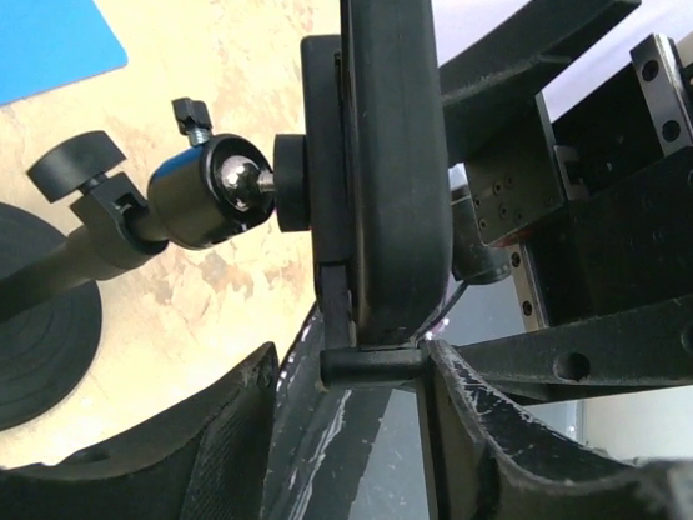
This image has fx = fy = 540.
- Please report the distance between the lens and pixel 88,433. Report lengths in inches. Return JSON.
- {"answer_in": 11.5}
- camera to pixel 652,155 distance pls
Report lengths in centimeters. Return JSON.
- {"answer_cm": 15.4}
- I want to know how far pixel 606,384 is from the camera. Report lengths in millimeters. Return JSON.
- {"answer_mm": 139}
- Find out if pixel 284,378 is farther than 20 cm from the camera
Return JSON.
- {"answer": true}
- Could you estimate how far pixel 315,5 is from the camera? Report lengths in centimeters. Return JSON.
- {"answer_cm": 58.0}
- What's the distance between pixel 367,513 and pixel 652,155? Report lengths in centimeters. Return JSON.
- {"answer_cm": 36.6}
